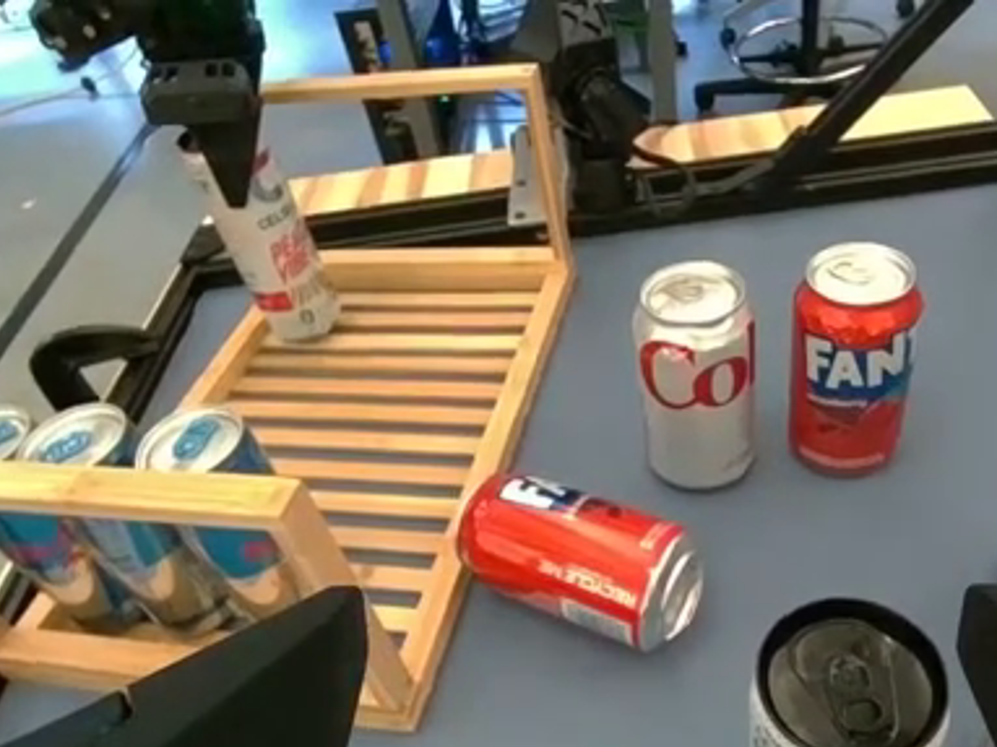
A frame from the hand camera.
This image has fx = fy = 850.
(1) side-to-side offset of the red can @ (857, 303) from fingertips
Give it in centimetres. Roughly is fine. Write numbers in words.
Solution: twelve centimetres right
(2) from the fingertips, is the silver can @ (696, 324) under 50 centimetres away
Return a boolean.
Solution: true
